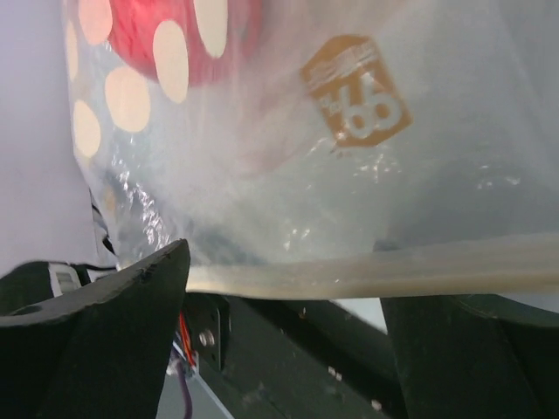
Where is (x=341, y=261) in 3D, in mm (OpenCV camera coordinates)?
(27, 23, 158)

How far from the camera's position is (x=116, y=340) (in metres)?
0.087

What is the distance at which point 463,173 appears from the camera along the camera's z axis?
0.121m

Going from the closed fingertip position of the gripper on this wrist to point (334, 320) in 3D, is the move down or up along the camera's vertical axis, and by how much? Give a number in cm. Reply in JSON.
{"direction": "down", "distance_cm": 4.5}

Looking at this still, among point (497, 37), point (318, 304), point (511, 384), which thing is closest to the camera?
point (511, 384)

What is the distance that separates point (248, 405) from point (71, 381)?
0.236 meters

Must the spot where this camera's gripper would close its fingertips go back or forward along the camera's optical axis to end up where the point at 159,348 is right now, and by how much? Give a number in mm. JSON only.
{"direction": "back", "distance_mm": 34}

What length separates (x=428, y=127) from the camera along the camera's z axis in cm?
12.5

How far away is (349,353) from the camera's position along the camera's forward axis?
0.623 ft

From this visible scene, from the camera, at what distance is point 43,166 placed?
0.507m

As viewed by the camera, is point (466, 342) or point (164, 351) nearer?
point (466, 342)

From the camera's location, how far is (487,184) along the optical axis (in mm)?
117

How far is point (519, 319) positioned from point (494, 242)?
2.20 inches

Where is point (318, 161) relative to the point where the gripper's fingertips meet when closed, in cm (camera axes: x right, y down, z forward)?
(1.7, -4.0, 0.9)

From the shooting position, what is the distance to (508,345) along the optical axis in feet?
0.200

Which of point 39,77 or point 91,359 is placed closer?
point 91,359

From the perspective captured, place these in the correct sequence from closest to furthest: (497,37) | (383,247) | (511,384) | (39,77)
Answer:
(511,384)
(497,37)
(383,247)
(39,77)

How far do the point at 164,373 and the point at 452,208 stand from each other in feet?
0.395

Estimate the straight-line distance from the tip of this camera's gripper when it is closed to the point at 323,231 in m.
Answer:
0.026

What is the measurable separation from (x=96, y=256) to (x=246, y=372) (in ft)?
1.489

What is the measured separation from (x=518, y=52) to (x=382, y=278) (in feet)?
0.292

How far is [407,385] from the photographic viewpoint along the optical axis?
0.111 m

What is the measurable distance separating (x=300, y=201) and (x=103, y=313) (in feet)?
0.351

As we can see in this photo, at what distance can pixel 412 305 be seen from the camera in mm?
107

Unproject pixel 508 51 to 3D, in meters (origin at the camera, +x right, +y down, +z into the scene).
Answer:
(0.072, -0.051, 0.109)

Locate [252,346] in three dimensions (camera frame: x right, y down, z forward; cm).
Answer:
(-2.3, 10.0, 25.4)

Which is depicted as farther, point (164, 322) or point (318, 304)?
point (318, 304)
